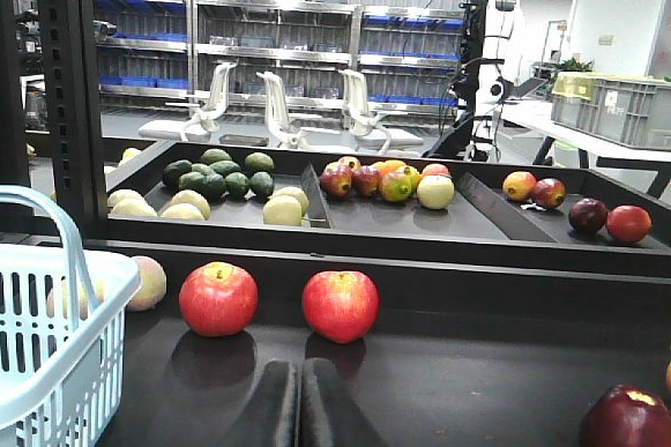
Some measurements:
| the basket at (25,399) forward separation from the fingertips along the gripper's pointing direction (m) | 0.186 |
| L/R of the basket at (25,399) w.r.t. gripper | left |
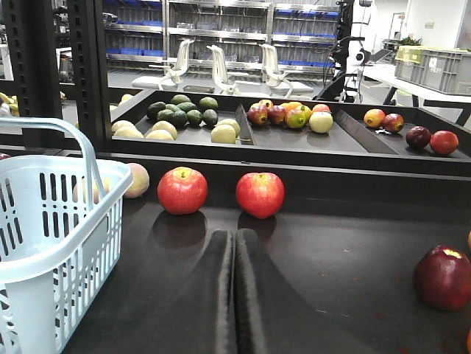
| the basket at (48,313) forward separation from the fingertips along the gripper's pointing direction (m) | 0.188 |
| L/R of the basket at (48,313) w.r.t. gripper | left |
